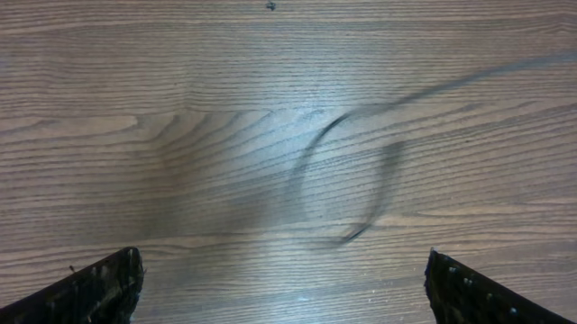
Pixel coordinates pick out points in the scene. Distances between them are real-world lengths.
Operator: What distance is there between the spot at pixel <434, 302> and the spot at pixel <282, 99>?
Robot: It comes to 24.5 cm.
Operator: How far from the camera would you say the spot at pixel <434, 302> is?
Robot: About 9.2 cm.
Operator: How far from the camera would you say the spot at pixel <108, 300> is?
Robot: Around 7.8 cm.
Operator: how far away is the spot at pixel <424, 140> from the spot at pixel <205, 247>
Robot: ~26.4 cm
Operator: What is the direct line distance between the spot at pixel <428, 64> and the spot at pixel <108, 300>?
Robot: I'd say 35.3 cm.
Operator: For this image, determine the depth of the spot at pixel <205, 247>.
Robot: 29.8 cm, roughly.
